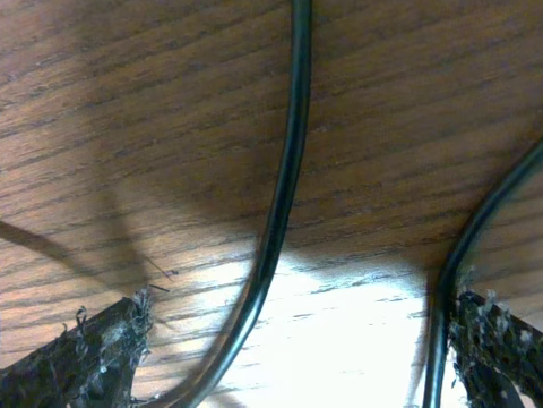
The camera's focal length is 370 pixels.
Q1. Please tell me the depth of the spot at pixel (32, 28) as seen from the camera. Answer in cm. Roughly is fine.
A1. 9 cm

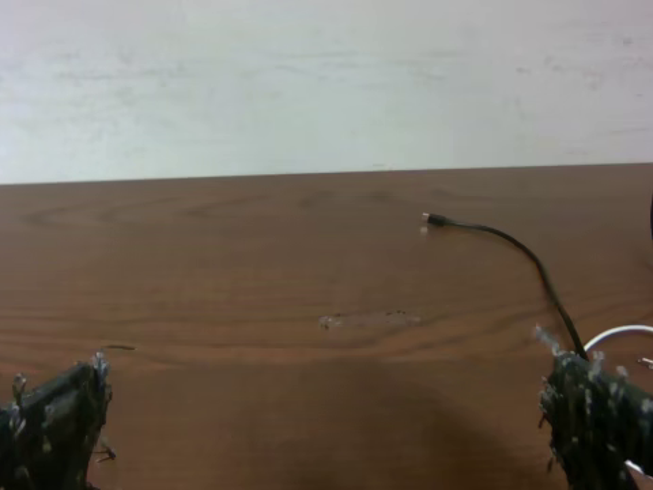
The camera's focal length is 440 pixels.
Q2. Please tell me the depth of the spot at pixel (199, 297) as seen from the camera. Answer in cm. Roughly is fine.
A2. 39 cm

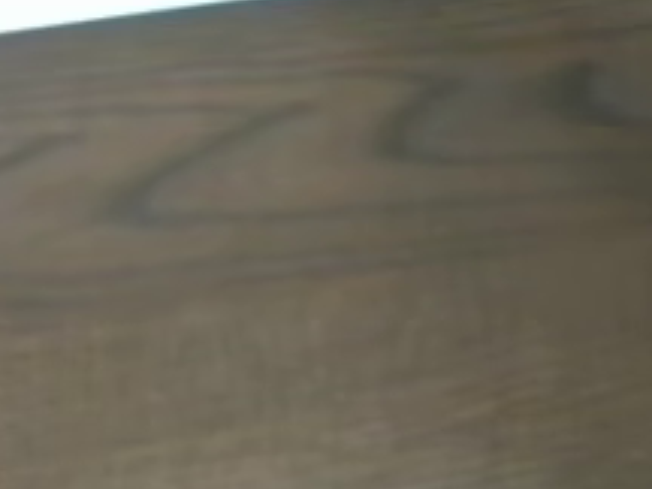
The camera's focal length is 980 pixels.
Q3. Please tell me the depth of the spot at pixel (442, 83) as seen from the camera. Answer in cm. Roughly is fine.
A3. 51 cm

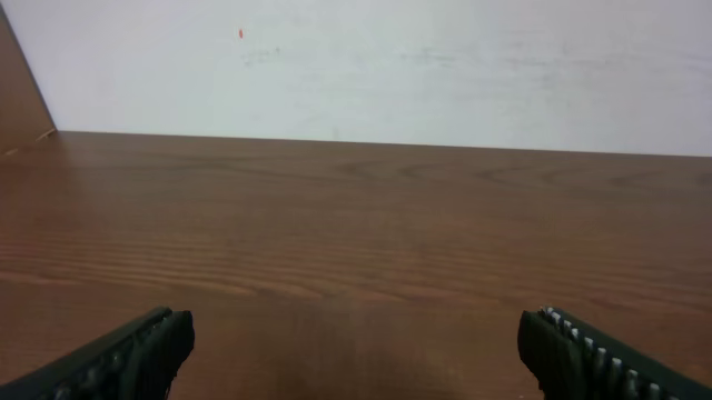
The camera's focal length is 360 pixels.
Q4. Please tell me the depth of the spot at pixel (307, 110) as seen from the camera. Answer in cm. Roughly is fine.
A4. 60 cm

